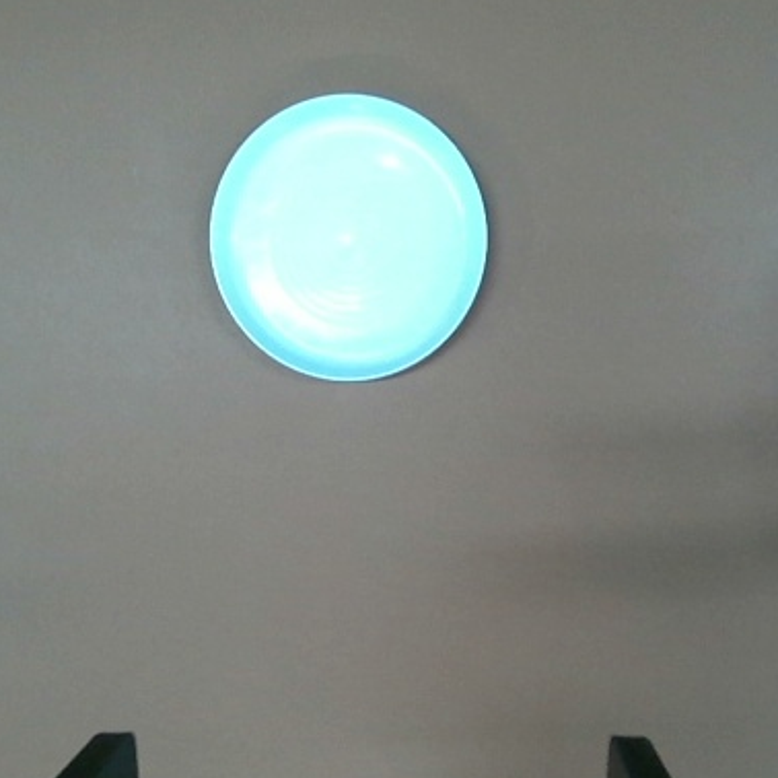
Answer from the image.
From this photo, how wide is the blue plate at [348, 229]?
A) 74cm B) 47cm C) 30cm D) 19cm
D) 19cm
